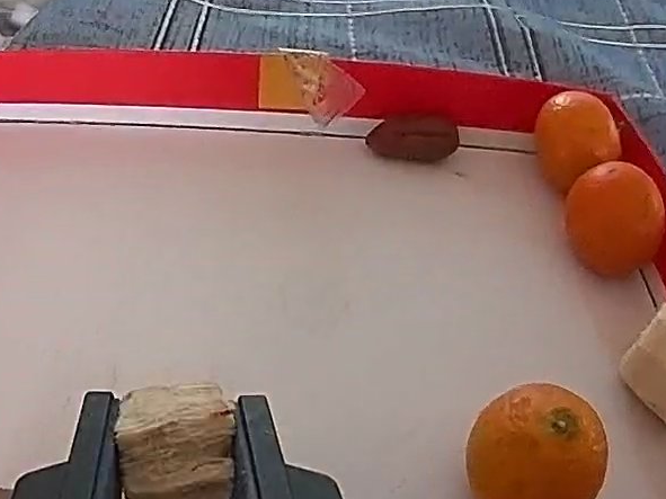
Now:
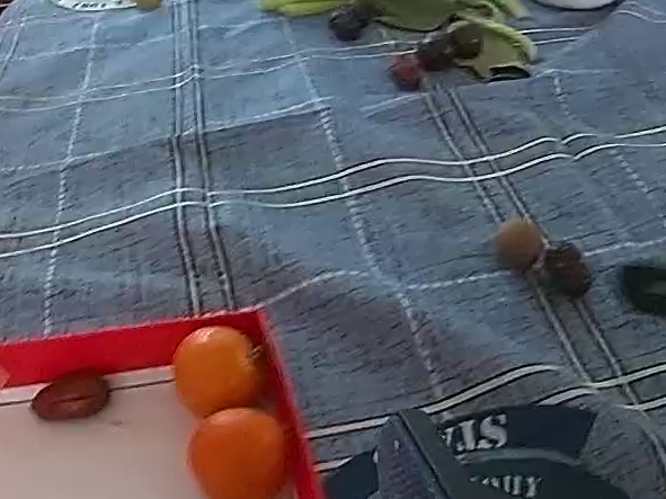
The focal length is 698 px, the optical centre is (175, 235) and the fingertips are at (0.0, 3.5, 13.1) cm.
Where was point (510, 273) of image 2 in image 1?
out of view
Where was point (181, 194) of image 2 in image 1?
out of view
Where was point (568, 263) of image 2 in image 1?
out of view
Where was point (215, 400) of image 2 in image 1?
[595, 155]
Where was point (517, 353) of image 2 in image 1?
out of view
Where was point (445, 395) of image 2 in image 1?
out of view
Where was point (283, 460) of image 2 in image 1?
[664, 229]
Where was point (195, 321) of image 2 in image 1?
[558, 86]
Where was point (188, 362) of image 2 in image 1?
[561, 117]
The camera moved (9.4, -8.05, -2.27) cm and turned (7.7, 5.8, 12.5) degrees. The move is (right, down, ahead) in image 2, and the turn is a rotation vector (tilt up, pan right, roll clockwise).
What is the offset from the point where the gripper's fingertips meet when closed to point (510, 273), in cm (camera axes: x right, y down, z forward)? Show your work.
In image 1: out of view, so can't triangulate
Depth by eye: about 28.2 cm
Right of the camera: about 14.8 cm
Down from the camera: about 1.7 cm
From the fingertips = (right, down, depth) - fingertips = (14.8, 1.7, 28.2) - (0.0, 3.5, 13.1) = (14.8, -1.8, 15.1) cm
Would the fingertips close on that exact spot? no
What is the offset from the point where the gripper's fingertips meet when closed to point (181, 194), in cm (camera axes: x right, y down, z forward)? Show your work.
In image 1: out of view, so can't triangulate
Depth by eye: about 36.0 cm
Right of the camera = (x - centre x) * depth / focal length = (181 - 175) * 36.0 / 698 = 0.3 cm
Down from the camera = (y - centre y) * depth / focal length = (194 - 235) * 36.0 / 698 = -2.1 cm
From the fingertips = (right, down, depth) - fingertips = (0.3, -2.1, 36.0) - (0.0, 3.5, 13.1) = (0.3, -5.6, 22.9) cm
Would the fingertips close on that exact spot? no
